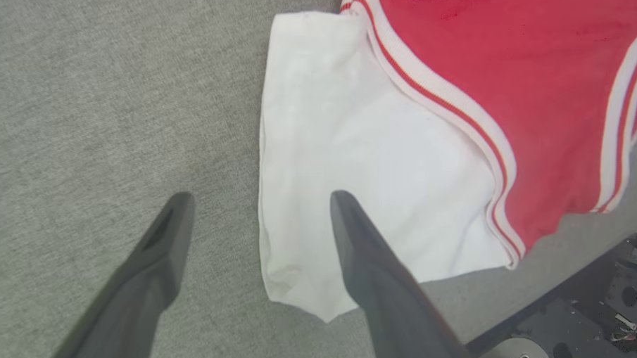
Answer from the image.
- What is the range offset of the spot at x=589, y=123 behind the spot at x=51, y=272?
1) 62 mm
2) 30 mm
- 1) 62 mm
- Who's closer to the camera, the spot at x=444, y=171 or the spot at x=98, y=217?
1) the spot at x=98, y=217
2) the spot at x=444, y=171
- 1) the spot at x=98, y=217
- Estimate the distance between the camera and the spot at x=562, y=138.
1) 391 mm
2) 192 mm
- 2) 192 mm
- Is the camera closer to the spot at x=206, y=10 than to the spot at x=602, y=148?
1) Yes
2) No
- 1) Yes
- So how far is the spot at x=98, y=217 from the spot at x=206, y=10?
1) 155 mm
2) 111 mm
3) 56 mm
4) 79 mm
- 2) 111 mm
